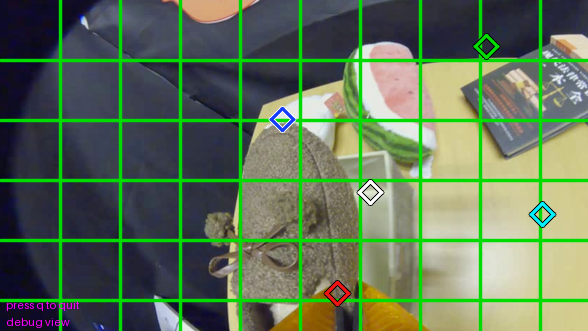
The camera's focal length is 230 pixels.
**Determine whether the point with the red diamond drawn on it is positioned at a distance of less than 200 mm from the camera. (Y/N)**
Y

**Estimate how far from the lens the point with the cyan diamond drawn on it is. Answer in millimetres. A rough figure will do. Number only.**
182

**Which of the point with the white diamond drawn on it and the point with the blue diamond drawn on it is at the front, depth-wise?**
point with the white diamond drawn on it

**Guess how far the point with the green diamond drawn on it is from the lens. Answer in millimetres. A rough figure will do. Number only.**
384

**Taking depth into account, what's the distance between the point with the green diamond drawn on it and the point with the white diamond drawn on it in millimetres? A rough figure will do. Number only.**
596

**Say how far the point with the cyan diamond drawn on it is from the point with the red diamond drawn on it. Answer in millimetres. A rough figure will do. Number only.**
363

